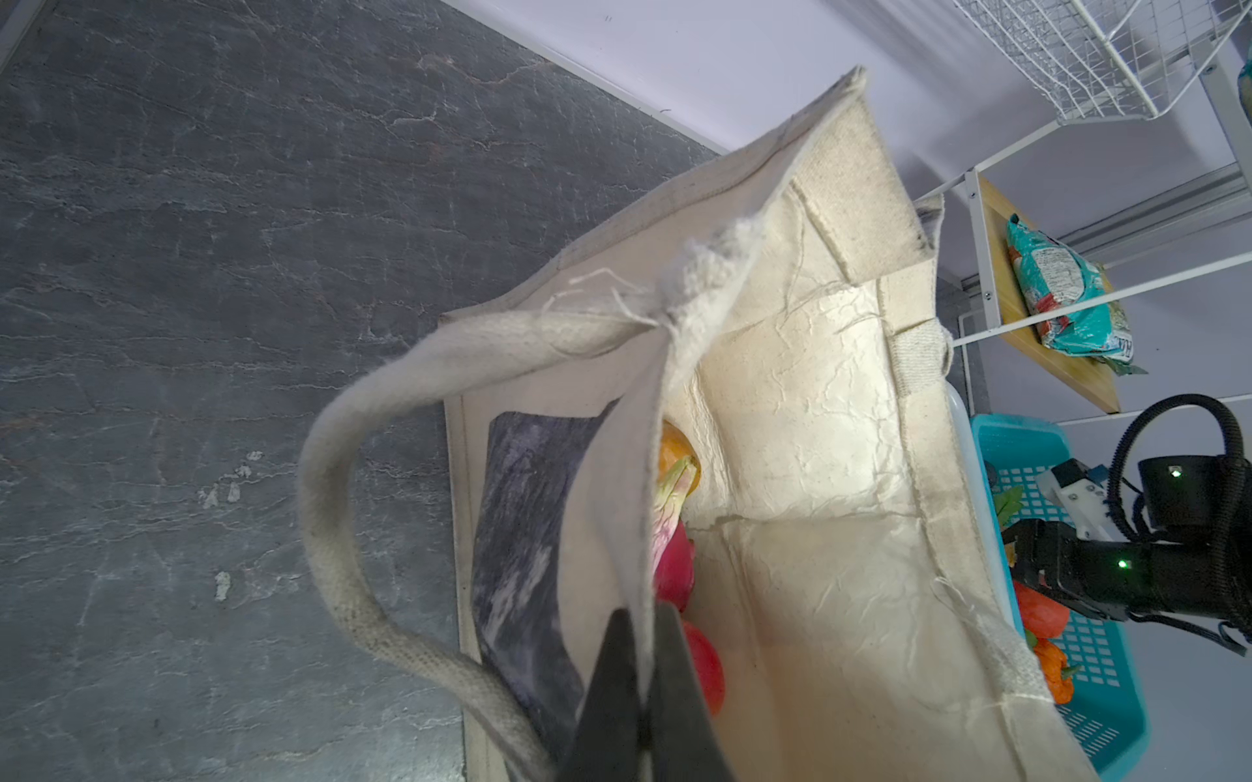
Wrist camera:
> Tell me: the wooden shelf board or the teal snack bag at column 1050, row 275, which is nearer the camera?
teal snack bag
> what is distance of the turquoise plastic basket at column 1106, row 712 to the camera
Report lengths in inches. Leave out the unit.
20.9
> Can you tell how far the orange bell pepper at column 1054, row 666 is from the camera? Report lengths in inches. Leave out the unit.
21.2
